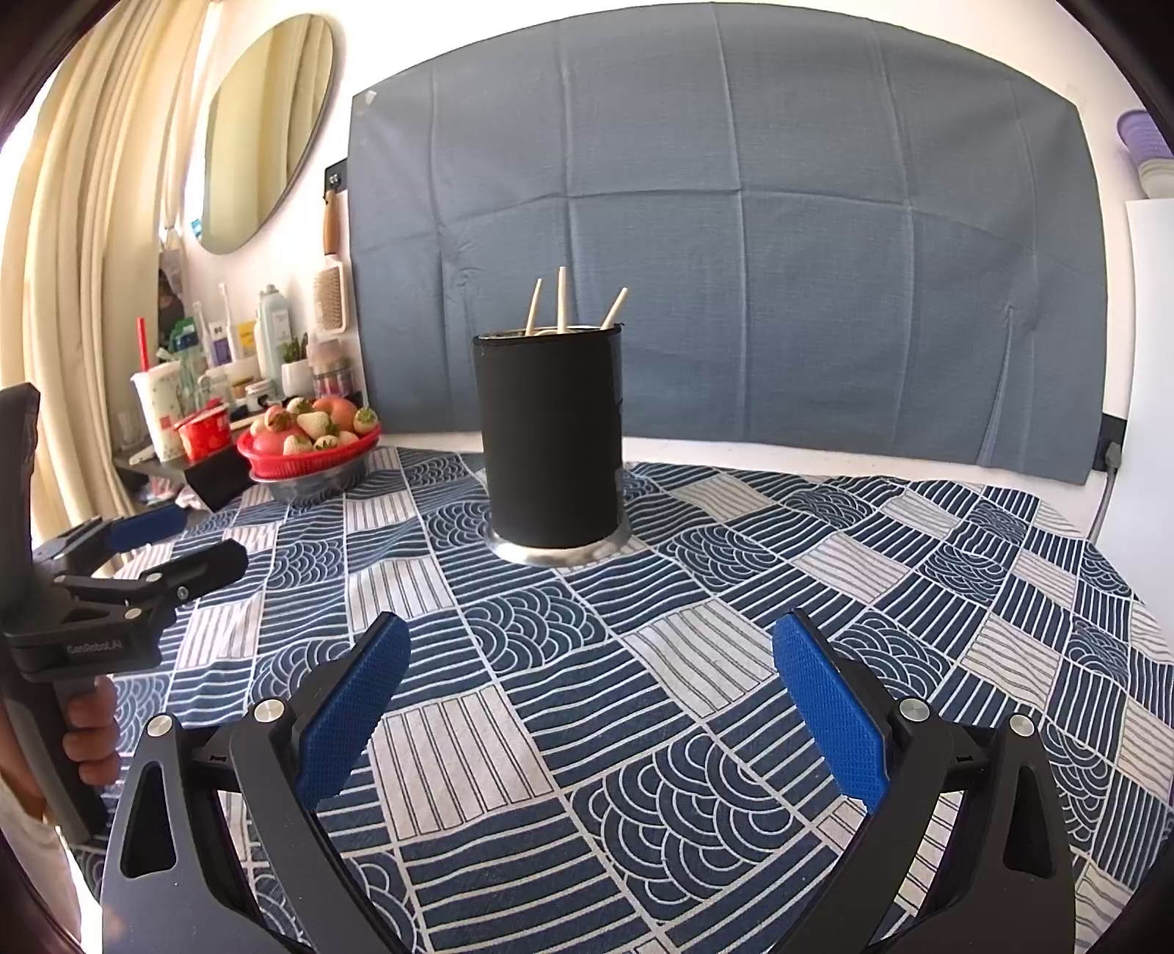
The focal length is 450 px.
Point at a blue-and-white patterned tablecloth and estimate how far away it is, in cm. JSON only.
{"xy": [660, 660], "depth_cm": 23.1}
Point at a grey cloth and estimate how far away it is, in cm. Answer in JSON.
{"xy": [734, 257], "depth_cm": 44.3}
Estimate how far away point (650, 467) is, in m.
0.488
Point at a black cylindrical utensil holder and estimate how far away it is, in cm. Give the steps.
Pixel: (549, 437)
Opposite edges: (484, 451), (621, 444)
Size in pixels = sqrt((621 - 484)^2 + (451 - 444)^2) = 137 px
Actual size: about 9.7 cm
Distance = focal length * actual size / size in pixels = 450 * 9.7 / 137 = 31.9 cm
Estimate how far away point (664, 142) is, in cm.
40.9
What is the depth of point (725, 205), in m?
0.421
